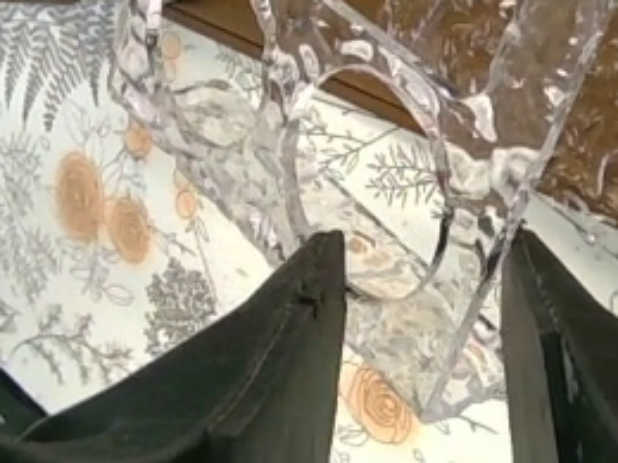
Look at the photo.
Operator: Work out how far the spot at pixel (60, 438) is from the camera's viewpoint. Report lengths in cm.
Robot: 4.3
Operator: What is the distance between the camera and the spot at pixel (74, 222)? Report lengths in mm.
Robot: 432
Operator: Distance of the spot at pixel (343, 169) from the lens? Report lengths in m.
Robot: 0.301
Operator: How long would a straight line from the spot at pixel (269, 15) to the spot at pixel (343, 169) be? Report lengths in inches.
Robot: 5.8
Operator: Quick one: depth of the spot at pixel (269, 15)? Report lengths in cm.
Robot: 15.5
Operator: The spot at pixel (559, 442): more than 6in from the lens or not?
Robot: No.
